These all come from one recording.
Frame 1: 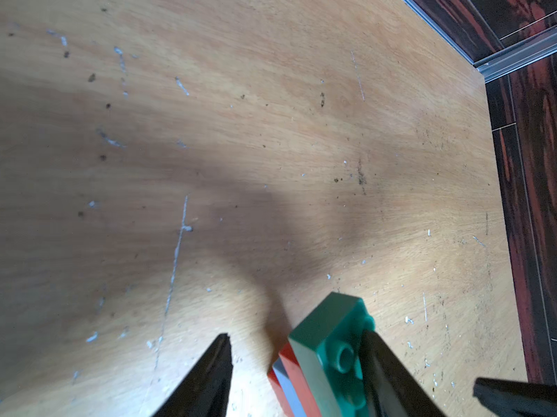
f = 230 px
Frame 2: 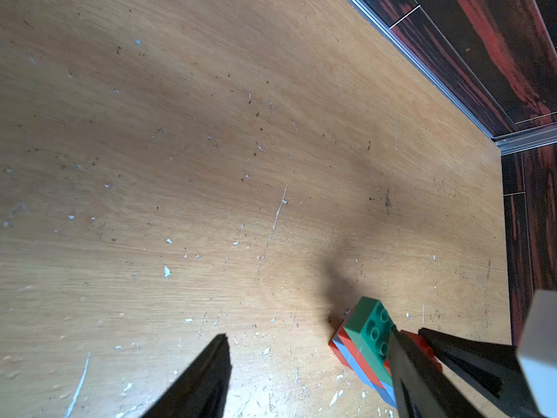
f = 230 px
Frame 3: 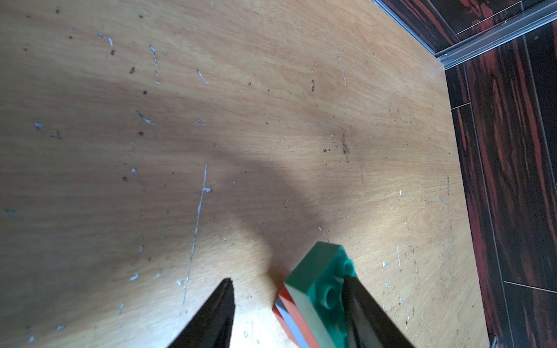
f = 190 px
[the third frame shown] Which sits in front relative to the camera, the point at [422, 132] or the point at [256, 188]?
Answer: the point at [256, 188]
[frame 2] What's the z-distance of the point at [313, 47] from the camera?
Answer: 28.3 centimetres
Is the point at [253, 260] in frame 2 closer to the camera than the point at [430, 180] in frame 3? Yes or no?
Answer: yes
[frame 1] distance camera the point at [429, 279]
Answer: 28.4 centimetres
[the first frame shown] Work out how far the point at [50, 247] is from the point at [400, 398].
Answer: 14.2 centimetres
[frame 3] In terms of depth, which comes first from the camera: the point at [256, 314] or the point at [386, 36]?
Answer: the point at [256, 314]
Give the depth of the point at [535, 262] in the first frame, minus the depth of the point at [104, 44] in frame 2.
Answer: 30.2 centimetres
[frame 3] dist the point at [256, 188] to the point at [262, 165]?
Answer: 2.0 centimetres
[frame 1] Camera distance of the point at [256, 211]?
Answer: 16.1 centimetres
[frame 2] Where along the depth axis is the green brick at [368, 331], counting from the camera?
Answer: 17.1 centimetres
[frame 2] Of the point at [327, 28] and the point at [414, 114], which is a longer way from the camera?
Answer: the point at [414, 114]
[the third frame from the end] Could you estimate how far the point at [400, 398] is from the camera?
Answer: 6.0 centimetres
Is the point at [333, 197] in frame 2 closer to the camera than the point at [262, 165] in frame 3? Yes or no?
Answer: no
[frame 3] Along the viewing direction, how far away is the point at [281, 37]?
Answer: 19.9 centimetres
